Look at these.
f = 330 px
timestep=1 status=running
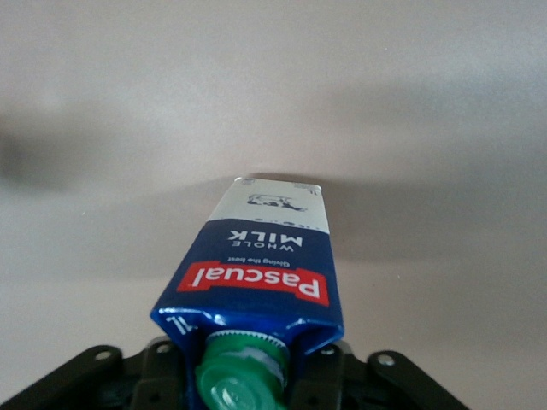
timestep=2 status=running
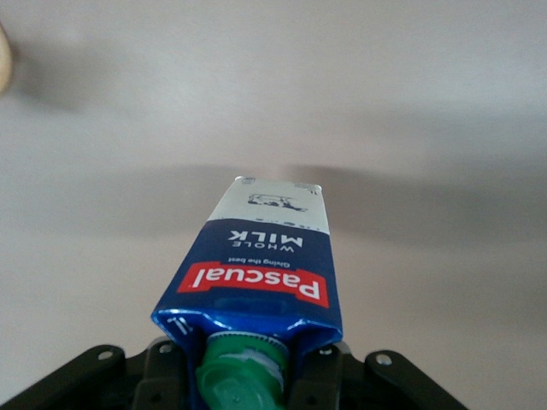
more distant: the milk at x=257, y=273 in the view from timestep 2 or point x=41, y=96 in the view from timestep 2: Point x=41, y=96 in the view from timestep 2.
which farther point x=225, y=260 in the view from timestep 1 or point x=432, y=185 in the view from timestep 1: Point x=432, y=185 in the view from timestep 1.
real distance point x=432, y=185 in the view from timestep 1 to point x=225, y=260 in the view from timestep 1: 23.9 cm.
